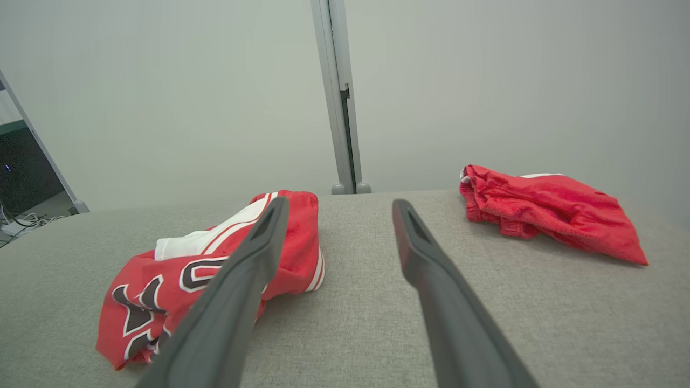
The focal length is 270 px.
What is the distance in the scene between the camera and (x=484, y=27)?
0.504 metres

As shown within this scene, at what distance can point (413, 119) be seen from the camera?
60.7 centimetres

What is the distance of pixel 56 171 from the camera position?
841mm

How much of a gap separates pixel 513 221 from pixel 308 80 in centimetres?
50.5

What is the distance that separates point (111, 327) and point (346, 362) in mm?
183

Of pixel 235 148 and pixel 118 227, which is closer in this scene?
pixel 118 227

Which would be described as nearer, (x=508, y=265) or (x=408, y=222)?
(x=408, y=222)

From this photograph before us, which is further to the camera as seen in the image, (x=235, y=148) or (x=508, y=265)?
(x=235, y=148)

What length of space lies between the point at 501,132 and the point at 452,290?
0.636 meters

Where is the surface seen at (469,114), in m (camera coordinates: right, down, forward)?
(0.281, -0.170, 0.583)

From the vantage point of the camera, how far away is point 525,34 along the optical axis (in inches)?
19.60

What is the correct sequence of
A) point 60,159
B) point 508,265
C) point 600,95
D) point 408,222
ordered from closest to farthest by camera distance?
point 408,222 → point 508,265 → point 600,95 → point 60,159

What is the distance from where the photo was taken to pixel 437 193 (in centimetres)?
40.2

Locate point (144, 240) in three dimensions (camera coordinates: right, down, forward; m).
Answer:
(-0.283, 0.071, 0.368)

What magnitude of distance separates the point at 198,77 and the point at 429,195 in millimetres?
602

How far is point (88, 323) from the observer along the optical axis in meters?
0.243

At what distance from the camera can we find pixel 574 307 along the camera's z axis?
20.1 centimetres

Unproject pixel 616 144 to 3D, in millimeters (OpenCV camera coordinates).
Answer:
(613, -102, 562)

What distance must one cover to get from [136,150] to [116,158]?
0.091 metres

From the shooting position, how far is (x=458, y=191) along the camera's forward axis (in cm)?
39.9

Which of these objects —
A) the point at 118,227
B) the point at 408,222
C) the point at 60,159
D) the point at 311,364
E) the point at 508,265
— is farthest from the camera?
the point at 60,159

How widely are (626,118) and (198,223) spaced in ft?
2.828

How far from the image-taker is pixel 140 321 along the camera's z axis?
0.620 ft
